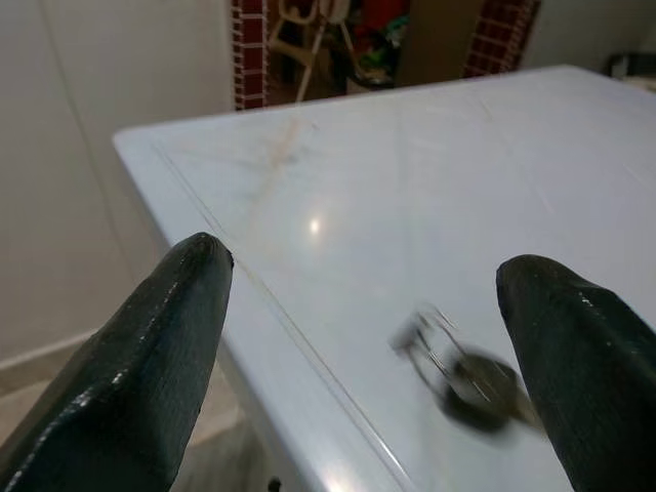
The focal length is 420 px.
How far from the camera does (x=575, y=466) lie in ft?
0.242

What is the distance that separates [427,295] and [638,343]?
176mm

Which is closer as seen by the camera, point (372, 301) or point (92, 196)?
point (372, 301)

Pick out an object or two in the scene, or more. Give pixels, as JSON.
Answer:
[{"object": "ring", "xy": [462, 374]}]

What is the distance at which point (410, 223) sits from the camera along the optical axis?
298 millimetres

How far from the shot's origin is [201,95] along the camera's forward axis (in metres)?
0.864

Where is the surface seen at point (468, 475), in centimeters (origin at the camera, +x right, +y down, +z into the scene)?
(5.5, 9.0, 16.2)

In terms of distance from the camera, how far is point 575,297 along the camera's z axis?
7.5cm

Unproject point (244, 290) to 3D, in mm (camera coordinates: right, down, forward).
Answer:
(-47, 26, 231)

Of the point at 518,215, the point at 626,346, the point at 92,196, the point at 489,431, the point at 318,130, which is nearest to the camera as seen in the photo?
the point at 626,346

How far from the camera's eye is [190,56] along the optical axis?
81.4 centimetres

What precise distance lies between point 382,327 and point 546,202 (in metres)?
0.209

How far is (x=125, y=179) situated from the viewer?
0.348m

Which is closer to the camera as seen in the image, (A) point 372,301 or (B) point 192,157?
(A) point 372,301

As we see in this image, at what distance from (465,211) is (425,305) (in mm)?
115

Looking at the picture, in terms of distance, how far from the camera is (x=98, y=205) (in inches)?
33.70

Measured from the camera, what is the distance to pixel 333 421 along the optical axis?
0.576 feet

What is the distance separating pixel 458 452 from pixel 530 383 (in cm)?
9.7
